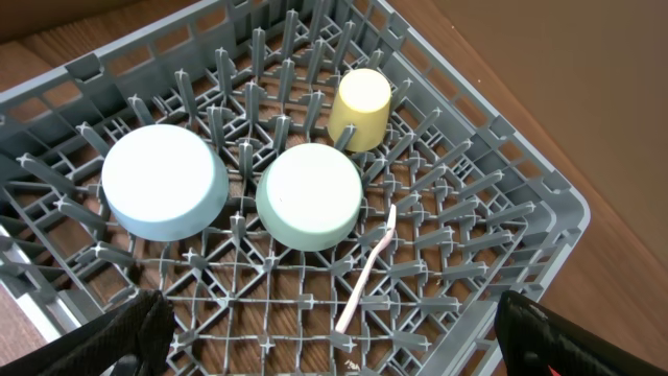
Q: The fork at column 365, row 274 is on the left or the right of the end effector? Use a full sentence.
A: To bring the tool in line with the fork at column 365, row 274, nudge it right.
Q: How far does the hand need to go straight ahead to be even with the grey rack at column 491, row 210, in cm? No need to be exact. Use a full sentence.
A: Ignoring sideways offset, the grey rack at column 491, row 210 is ahead of the fingertips along the tool axis by 34 cm.
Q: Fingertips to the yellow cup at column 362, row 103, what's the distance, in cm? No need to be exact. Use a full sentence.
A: The gap between the jaw tips and the yellow cup at column 362, row 103 is about 30 cm.
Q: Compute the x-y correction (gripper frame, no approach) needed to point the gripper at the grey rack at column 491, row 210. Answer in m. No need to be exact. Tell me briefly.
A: It's 0.22 m right and 0.16 m down.
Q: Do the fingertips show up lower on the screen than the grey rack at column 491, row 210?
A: Yes.
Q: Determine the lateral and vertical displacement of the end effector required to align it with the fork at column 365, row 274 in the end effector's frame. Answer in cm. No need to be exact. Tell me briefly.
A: The gripper should go 3 cm right and 18 cm down.
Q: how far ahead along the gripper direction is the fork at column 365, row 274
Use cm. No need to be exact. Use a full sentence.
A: For the fingertips to be even with the fork at column 365, row 274, the arm must advance 23 cm.
